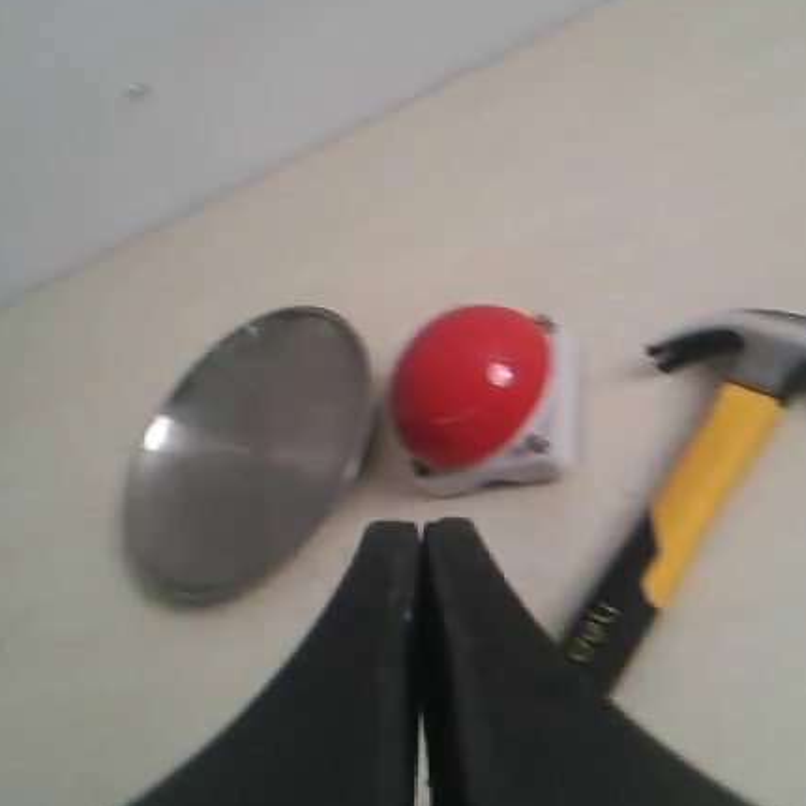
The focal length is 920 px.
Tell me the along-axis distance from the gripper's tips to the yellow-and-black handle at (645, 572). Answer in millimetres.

Roughly 231 mm ahead of the tips.

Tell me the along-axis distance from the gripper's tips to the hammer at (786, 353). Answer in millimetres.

Roughly 271 mm ahead of the tips.

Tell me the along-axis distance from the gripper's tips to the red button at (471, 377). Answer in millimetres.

Roughly 303 mm ahead of the tips.

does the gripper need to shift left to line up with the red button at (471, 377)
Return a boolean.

False

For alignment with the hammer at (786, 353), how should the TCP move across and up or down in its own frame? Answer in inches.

To center the hammer at (786, 353) on the tool axis, the gripper moves 6.4 in to the right and 3.0 in down.

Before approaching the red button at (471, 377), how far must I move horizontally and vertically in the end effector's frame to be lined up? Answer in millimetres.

In the end effector's frame, pointing the fingers straight at the red button at (471, 377) calls for a shift of 31 mm to the right and 100 mm down.

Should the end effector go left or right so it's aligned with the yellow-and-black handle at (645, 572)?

Right for the yellow-and-black handle at (645, 572).

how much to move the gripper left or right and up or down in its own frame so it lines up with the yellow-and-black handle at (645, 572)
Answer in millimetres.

To center the yellow-and-black handle at (645, 572) on the tool axis, the gripper moves 100 mm to the right and 159 mm down.

